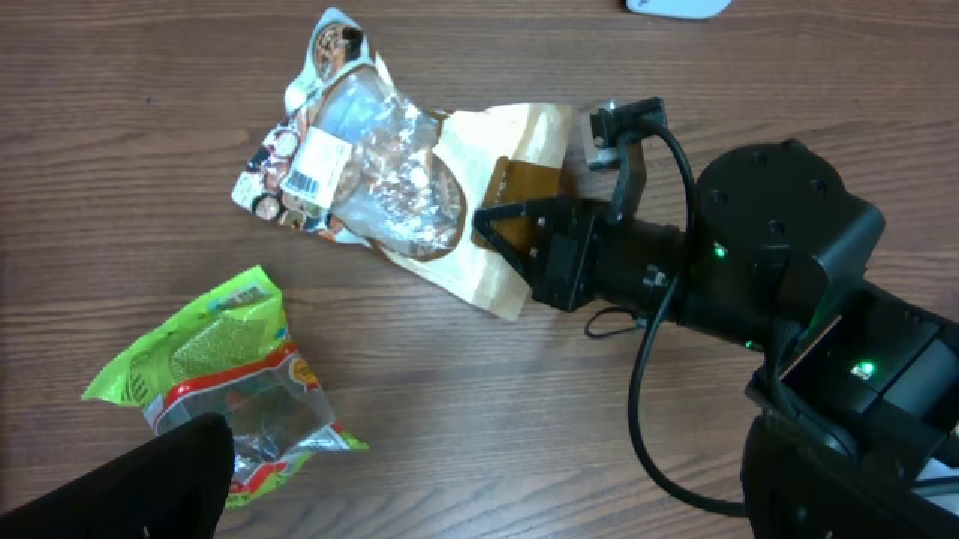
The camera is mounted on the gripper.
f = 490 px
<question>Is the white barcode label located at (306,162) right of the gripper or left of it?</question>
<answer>left</answer>
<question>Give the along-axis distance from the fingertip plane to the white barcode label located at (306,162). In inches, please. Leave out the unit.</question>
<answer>10.2</answer>
